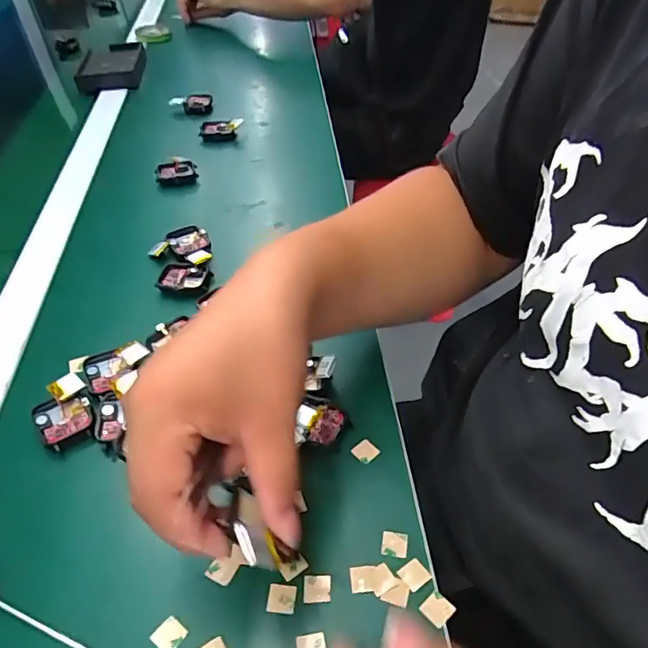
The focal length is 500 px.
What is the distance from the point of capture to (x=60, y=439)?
344mm

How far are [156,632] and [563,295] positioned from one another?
0.287 metres

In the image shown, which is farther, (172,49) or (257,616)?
(172,49)

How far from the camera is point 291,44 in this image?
97.6cm

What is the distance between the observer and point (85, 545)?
0.297 m

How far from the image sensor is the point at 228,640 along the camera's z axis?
25.6 cm

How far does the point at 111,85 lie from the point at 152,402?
761 mm

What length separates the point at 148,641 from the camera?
0.839 ft

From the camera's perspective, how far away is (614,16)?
25.4 centimetres

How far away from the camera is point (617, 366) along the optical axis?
23.0 centimetres

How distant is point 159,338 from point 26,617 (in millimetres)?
221

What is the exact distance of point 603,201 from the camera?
0.243 m

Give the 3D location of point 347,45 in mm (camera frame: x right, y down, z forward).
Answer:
(52, -592, 1162)

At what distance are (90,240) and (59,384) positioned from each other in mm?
197

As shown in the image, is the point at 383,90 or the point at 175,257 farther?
the point at 383,90

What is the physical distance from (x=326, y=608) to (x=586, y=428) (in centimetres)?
17.5

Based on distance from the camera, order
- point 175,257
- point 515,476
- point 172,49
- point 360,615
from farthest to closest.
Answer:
1. point 172,49
2. point 175,257
3. point 515,476
4. point 360,615

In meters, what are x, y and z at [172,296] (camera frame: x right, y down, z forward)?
(-0.136, -0.022, 0.458)

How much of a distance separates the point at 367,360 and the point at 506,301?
0.517ft

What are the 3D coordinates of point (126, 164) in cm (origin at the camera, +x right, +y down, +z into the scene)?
(-23.8, -18.6, 63.1)

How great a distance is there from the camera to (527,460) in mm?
291

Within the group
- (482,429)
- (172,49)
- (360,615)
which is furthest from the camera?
(172,49)

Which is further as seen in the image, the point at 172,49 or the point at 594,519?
the point at 172,49
